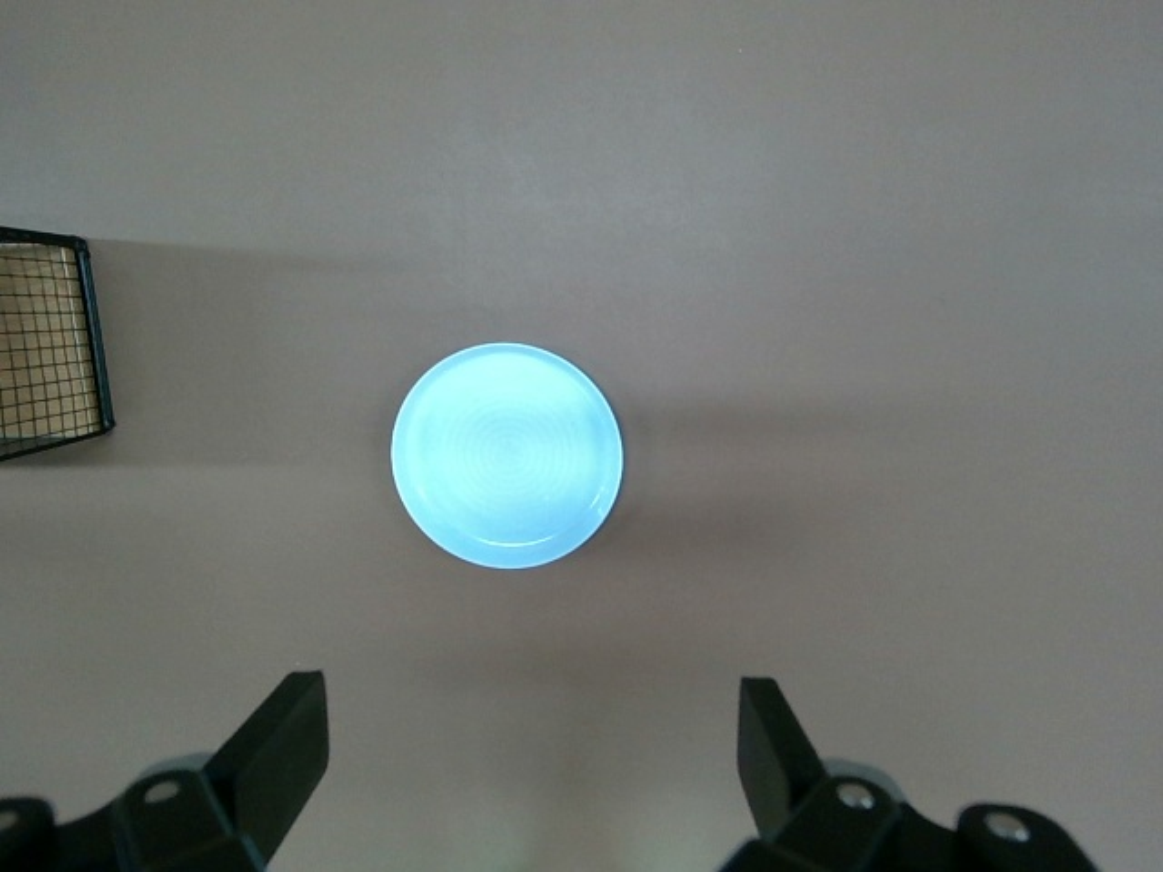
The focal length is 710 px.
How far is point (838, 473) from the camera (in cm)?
57.0
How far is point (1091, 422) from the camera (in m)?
0.554
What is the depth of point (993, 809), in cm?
10.2
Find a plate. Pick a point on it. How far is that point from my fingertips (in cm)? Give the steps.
Where the fingertips would meet: pixel (539, 694), depth ≈ 16.4 cm
Plate: pixel (506, 440), depth ≈ 57.5 cm
Forward = object depth − fingertip depth = 57.5 − 16.4 = 41.1 cm
Right of the fingertips ≈ -5.4 cm
Down from the fingertips ≈ -5.8 cm
Total distance = √(forward² + right² + down²) = √(41.1² + (-5.4)² + (-5.8)²) = 41.9 cm
